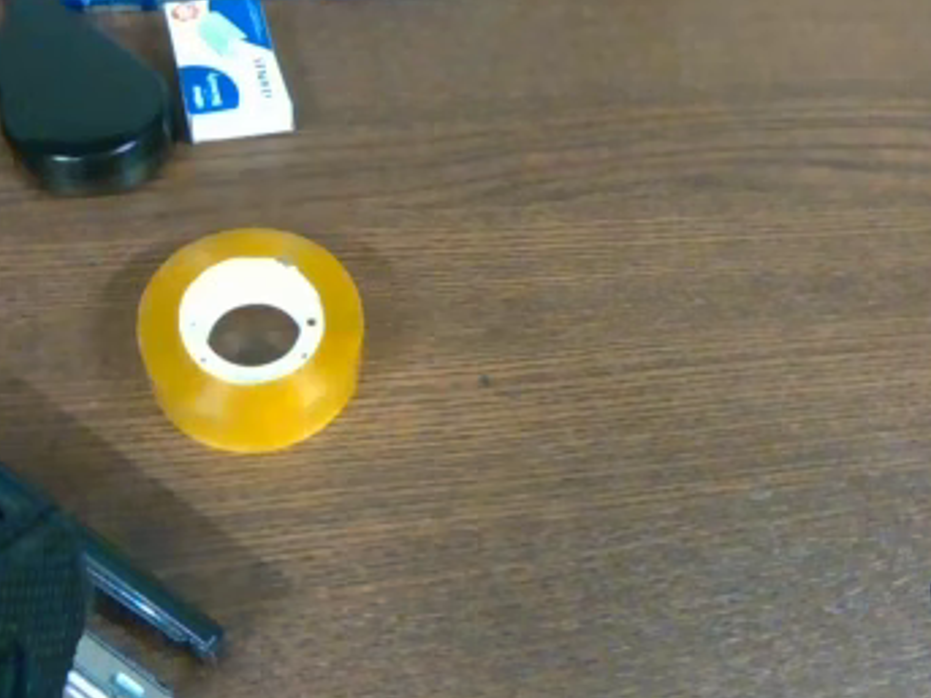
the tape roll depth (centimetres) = 20.6
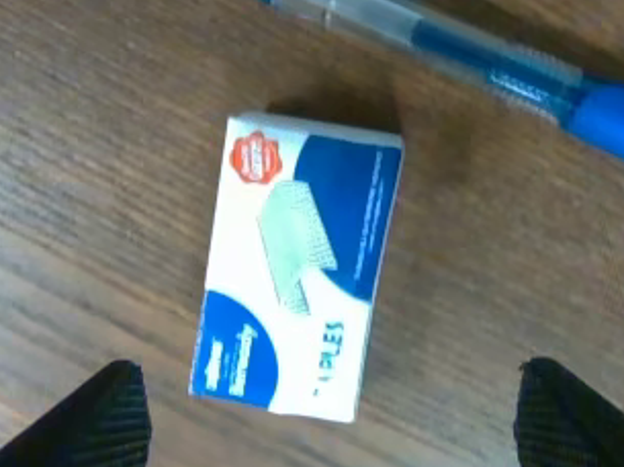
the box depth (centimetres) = 11.4
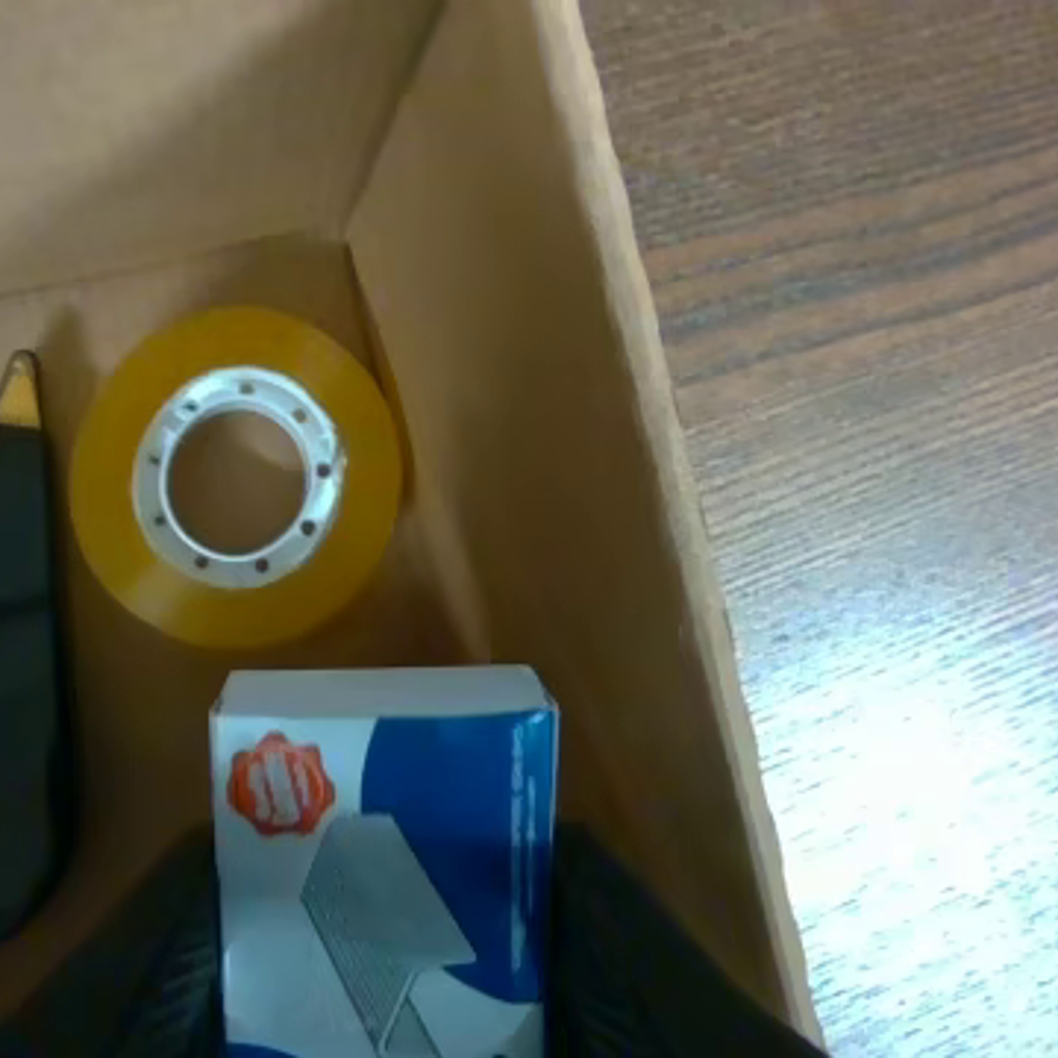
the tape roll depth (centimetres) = 16.1
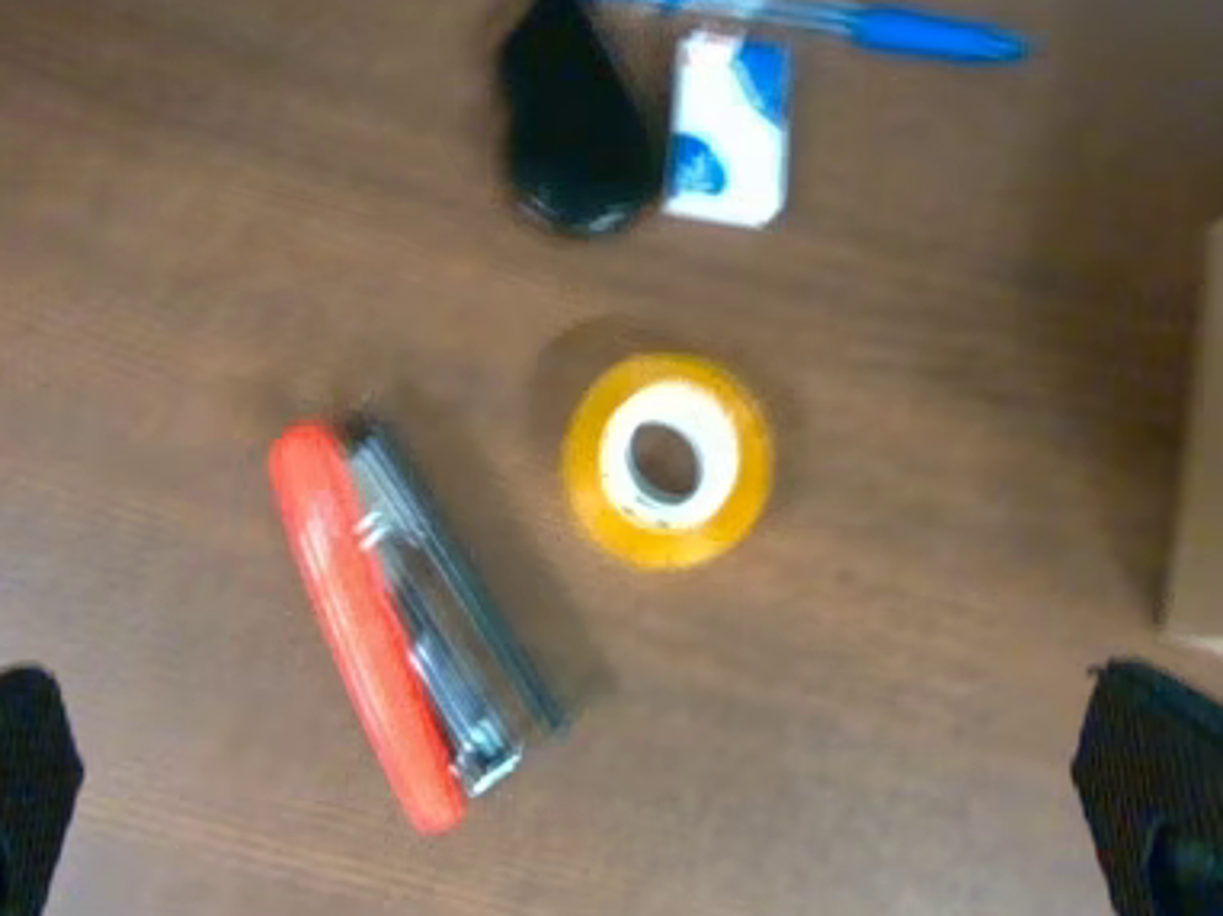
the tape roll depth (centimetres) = 27.9
